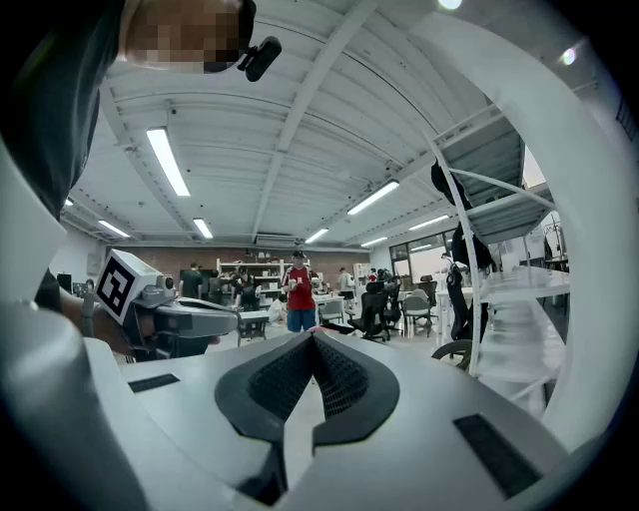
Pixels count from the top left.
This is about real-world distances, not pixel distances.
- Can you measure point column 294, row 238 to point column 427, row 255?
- 4.49 metres.
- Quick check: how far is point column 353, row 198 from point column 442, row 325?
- 3.19 metres.
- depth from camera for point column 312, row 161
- 1.98 metres.
